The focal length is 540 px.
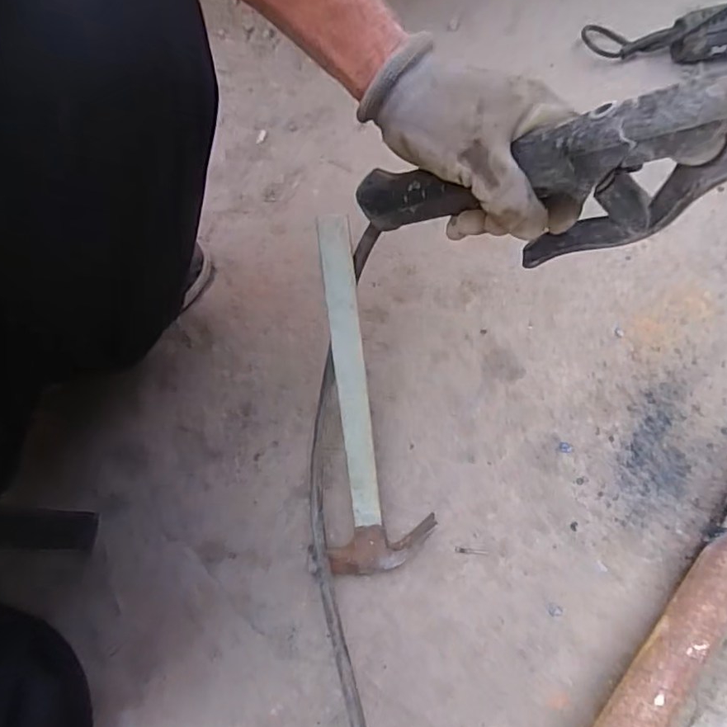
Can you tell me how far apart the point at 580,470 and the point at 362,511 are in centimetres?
23.3

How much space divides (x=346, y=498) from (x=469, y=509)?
126 millimetres

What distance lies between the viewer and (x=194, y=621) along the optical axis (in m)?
0.511

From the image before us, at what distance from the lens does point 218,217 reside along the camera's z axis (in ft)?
2.313

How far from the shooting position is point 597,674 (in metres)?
0.466

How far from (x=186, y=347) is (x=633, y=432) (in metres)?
0.502

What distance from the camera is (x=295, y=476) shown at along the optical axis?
562 millimetres

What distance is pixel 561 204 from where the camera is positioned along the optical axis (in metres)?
0.340

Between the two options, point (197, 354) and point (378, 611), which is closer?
point (378, 611)

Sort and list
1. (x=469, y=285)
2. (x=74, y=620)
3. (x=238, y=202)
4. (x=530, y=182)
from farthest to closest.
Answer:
(x=238, y=202), (x=469, y=285), (x=74, y=620), (x=530, y=182)

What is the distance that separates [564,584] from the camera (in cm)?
49.6

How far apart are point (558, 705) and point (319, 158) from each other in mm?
677

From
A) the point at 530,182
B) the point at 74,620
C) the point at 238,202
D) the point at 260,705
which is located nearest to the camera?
the point at 530,182

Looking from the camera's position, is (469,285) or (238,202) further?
(238,202)

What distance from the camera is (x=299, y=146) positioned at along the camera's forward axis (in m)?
0.746

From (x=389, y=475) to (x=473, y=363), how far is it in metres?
0.157

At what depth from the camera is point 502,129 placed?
316 millimetres

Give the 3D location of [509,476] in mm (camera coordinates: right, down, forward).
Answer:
(153, 120, 543)

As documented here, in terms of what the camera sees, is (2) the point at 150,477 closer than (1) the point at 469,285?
Yes

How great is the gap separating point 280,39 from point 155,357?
1.660 feet

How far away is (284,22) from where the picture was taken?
1.126 ft

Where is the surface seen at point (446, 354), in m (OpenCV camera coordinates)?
(0.095, -0.006, 0.606)

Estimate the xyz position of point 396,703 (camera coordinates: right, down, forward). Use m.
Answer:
(0.032, 0.315, 0.464)
